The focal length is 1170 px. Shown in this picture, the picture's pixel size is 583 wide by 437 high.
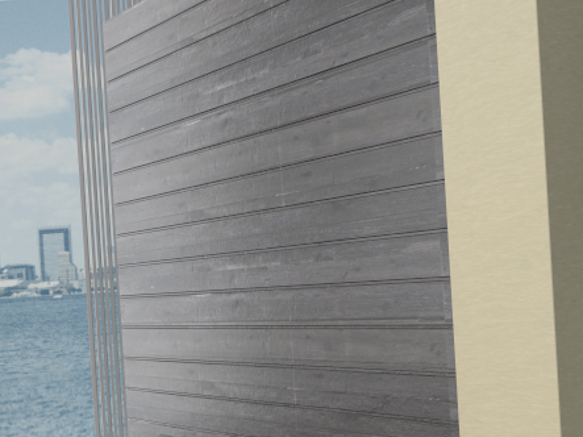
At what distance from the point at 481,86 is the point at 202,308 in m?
2.60

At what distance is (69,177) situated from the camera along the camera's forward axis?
33.8 m

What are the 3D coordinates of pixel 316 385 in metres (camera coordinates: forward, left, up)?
(3.61, -0.08, -0.51)

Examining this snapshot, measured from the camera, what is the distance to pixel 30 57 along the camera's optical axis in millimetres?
33933

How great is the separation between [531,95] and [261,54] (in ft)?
7.45

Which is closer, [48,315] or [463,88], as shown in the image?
[463,88]

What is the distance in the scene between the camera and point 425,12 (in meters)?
3.17

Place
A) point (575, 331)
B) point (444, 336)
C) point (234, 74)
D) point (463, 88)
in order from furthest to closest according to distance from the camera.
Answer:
point (234, 74)
point (444, 336)
point (463, 88)
point (575, 331)

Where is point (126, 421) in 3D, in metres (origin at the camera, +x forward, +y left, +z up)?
(5.24, 0.75, -0.93)

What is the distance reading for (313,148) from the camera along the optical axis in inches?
142

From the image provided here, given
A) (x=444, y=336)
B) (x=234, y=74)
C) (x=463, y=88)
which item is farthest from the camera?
(x=234, y=74)

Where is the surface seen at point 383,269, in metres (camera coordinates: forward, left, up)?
(3.33, -0.26, -0.14)

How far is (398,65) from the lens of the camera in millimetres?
3261

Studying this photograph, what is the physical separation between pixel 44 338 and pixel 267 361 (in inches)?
1207

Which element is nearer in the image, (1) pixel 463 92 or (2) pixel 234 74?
(1) pixel 463 92

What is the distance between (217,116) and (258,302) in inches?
26.5

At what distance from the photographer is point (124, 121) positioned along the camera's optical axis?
4.69 meters

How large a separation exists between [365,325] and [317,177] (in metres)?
0.49

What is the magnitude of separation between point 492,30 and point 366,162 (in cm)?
169

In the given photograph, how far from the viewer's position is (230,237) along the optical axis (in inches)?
158

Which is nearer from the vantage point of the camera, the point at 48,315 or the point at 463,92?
the point at 463,92

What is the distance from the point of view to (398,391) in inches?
129

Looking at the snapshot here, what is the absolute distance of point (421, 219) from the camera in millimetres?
3189
